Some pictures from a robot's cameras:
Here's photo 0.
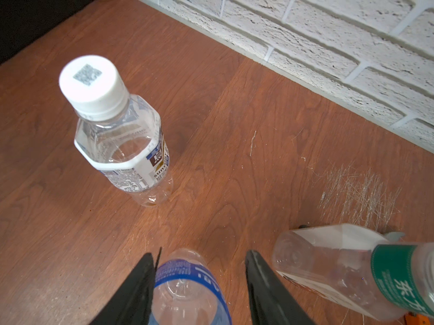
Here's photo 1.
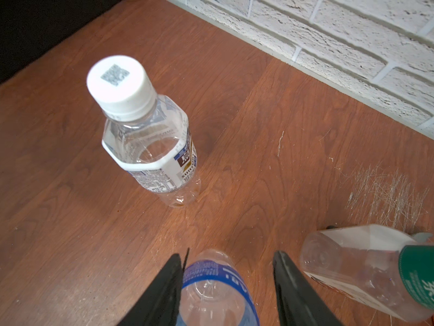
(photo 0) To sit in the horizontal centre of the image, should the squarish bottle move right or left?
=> right
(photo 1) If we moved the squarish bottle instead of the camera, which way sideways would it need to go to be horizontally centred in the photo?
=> right
